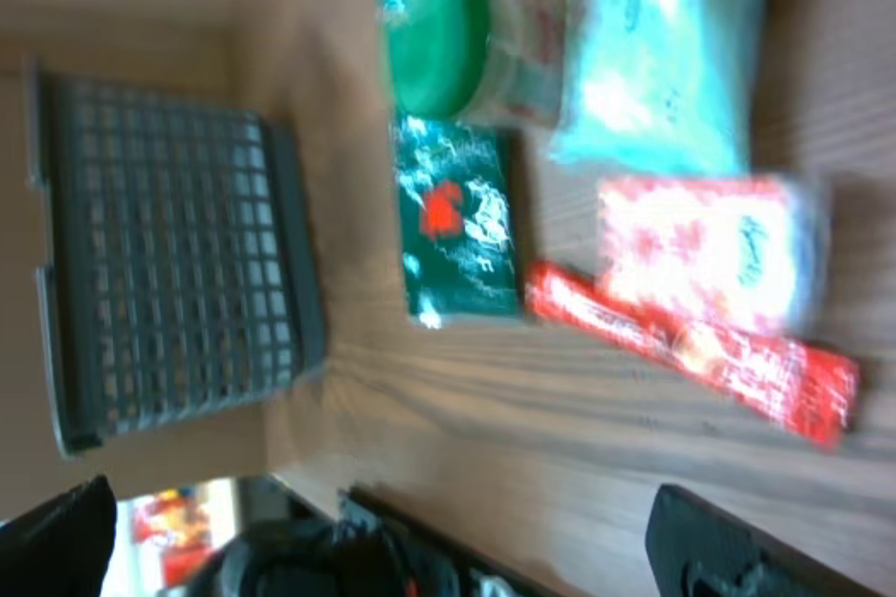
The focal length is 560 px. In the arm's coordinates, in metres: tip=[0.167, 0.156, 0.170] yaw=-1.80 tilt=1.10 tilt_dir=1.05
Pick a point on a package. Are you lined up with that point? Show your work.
Package: at (715, 247)
Going straight down, the gripper lands at: (865, 377)
Error right in the picture ≈ -0.042 m
Error up in the picture ≈ 0.039 m
Picture right, in the arm's axes = (cos(yaw), sin(yaw)) = (cos(-1.80), sin(-1.80)) = (-0.227, -0.974)
Picture up, in the arm's axes = (-sin(yaw), cos(yaw)) = (0.974, -0.227)
Move = error right · picture right + error up · picture up = -0.042 · (-0.227, -0.974) + 0.039 · (0.974, -0.227) = (0.048, 0.032) m
Target = tip + move = (0.167, 0.156) + (0.048, 0.032) = (0.215, 0.188) m
Distance to move = √(0.048² + 0.032²) = 0.058 m
Lined up (within 0.02 m)? 0.058 ≥ 0.02, so no
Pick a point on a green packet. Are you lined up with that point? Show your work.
Green packet: at (448, 154)
Going straight down, the gripper lands at: (865, 377)
Error right in the picture ≈ -0.228 m
Error up in the picture ≈ 0.088 m
Picture right, in the arm's axes = (cos(yaw), sin(yaw)) = (cos(-1.80), sin(-1.80)) = (-0.227, -0.974)
Picture up, in the arm's axes = (-sin(yaw), cos(yaw)) = (0.974, -0.227)
Move = error right · picture right + error up · picture up = -0.228 · (-0.227, -0.974) + 0.088 · (0.974, -0.227) = (0.137, 0.202) m
Target = tip + move = (0.167, 0.156) + (0.137, 0.202) = (0.304, 0.358) m
Distance to move = √(0.137² + 0.202²) = 0.244 m
Lined up (within 0.02 m)? 0.244 ≥ 0.02, so no
